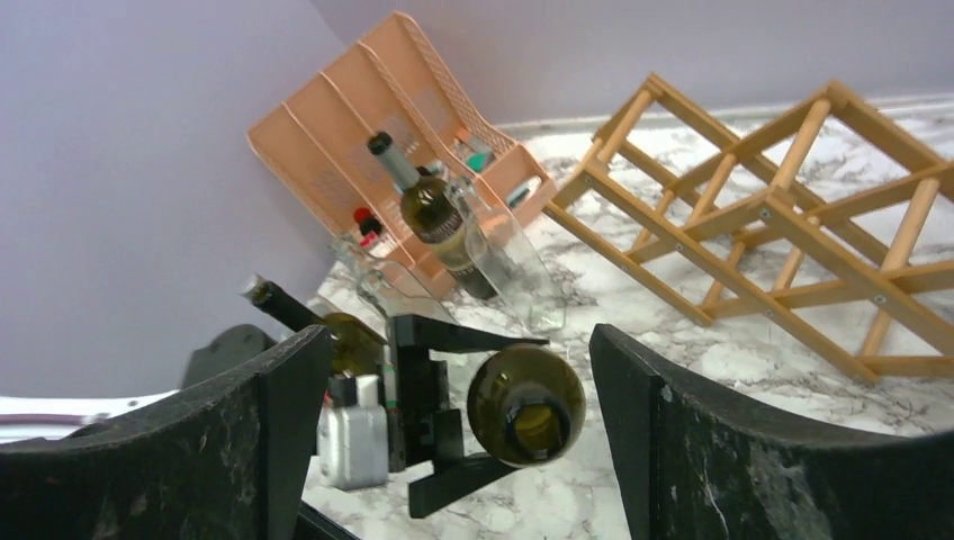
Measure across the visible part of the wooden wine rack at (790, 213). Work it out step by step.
Real size ≈ 21.8 cm
Edge pixels: (731, 316), (875, 109)
Apparent size = √((875 − 731)² + (316 − 109)²) = 252 px
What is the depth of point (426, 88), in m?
0.90
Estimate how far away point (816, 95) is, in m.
0.38
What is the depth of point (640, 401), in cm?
10.5
